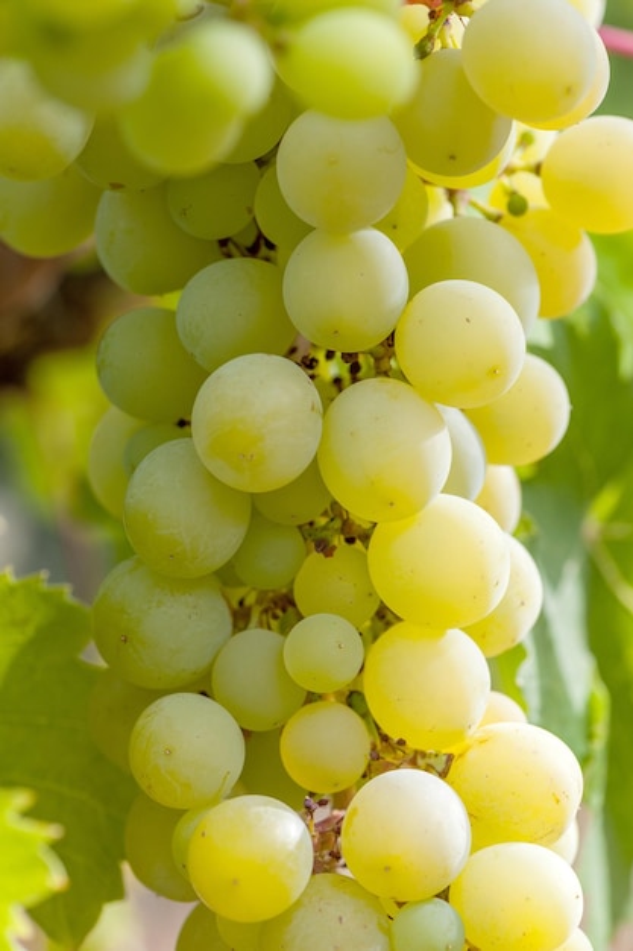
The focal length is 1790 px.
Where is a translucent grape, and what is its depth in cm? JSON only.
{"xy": [383, 450], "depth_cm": 21.4}
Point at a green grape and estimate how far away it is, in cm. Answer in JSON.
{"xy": [198, 96], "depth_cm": 15.8}
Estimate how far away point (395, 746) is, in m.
0.229
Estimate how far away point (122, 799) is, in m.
0.261
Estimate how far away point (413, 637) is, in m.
0.224
